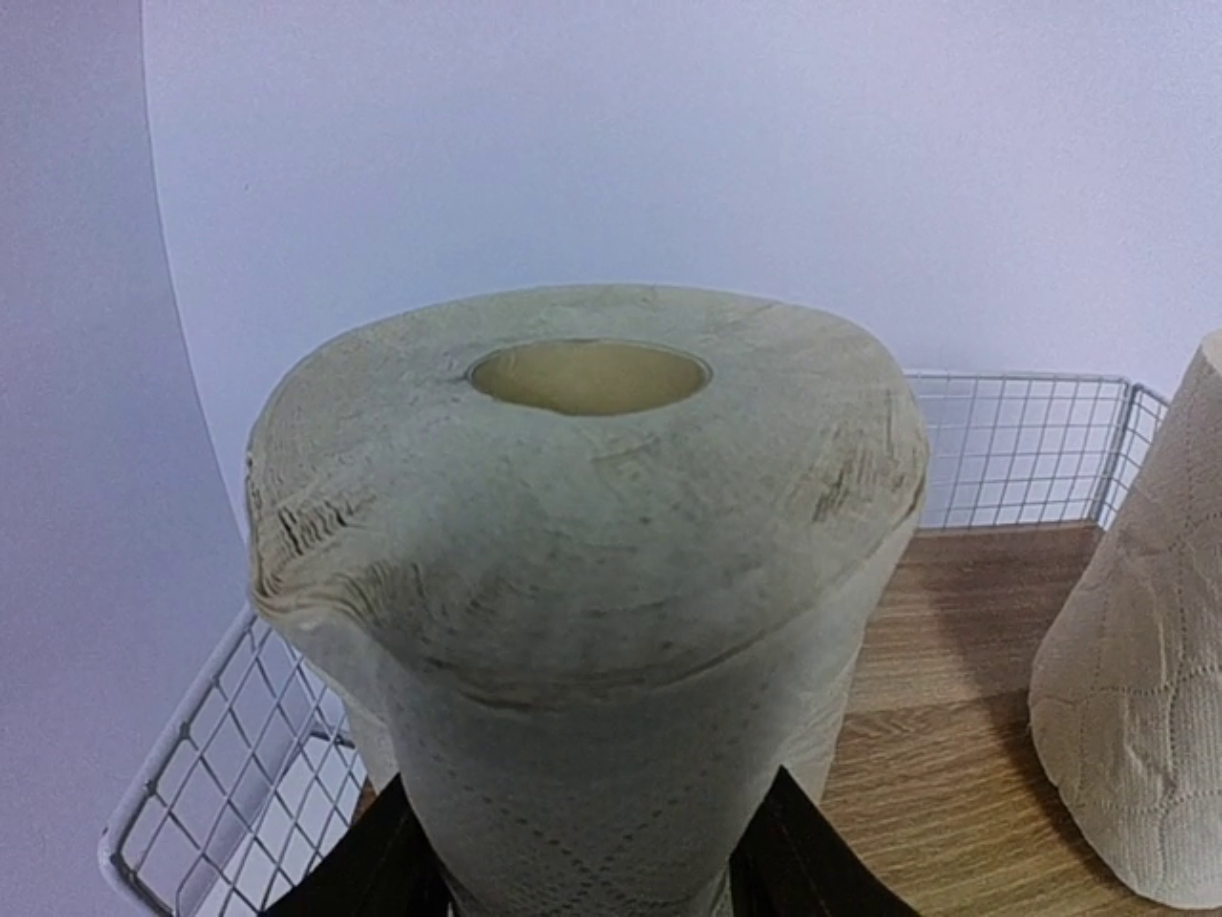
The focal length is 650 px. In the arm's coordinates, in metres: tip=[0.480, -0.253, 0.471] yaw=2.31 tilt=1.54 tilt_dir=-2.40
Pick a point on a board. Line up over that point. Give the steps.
Board: at (974, 726)
Where the gripper would land: (591, 783)
Offset right in the picture ≈ 0.109 m
Offset up in the picture ≈ 0.039 m
Picture right, in the arm's axes = (cos(yaw), sin(yaw)) = (cos(2.31), sin(2.31)) = (-0.674, 0.739)
Picture up, in the arm's axes = (-sin(yaw), cos(yaw)) = (-0.739, -0.674)
Move = offset right × picture right + offset up × picture up = 0.109 × (-0.674, 0.739) + 0.039 × (-0.739, -0.674) = (-0.102, 0.054) m
Goal = tip + move = (0.480, -0.253) + (-0.102, 0.054) = (0.378, -0.199) m
Length of the move = √((-0.102)² + 0.054²) = 0.115 m
Lined up before the move (within 0.02 m)? 0.115 ≥ 0.02, so no
